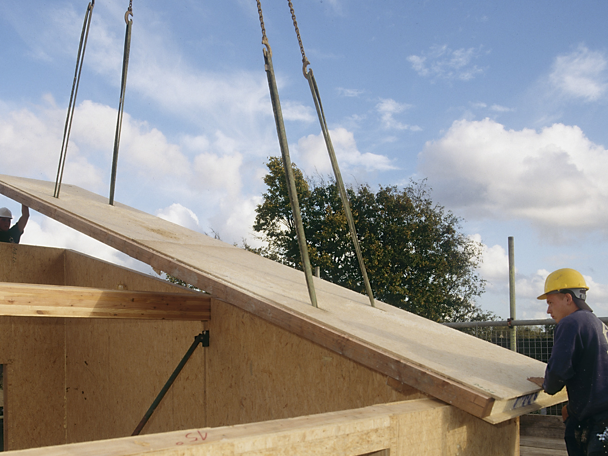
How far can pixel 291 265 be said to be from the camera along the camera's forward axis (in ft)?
71.1

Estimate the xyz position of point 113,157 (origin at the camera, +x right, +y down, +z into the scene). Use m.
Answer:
(-2.09, -0.77, 5.92)

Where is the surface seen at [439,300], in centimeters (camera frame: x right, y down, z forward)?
(517, 277, 2058)

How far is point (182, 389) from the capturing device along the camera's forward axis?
4.30 m

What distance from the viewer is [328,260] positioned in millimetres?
19849

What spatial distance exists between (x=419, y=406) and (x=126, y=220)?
3.87 meters

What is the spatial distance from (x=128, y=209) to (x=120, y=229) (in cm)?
169

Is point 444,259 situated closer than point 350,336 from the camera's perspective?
No

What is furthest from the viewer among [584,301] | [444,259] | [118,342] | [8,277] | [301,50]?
[444,259]

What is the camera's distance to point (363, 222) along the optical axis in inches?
864

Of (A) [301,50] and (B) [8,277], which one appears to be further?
(B) [8,277]

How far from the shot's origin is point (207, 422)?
4.03 metres

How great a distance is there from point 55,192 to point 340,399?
14.1 feet

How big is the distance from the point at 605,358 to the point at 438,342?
3.27ft

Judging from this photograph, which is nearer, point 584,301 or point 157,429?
point 584,301

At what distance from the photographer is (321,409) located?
312 cm

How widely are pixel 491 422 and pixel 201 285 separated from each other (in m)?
2.08

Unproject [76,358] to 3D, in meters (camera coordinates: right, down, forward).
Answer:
(-2.66, 1.52, 6.30)

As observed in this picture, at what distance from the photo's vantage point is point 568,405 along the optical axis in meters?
2.85

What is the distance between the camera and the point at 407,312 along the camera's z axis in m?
4.40

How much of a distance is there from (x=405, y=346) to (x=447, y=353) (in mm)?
287

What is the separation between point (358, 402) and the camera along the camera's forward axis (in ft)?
9.55

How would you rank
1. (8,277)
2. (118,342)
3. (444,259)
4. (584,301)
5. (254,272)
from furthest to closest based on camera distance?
1. (444,259)
2. (8,277)
3. (118,342)
4. (254,272)
5. (584,301)
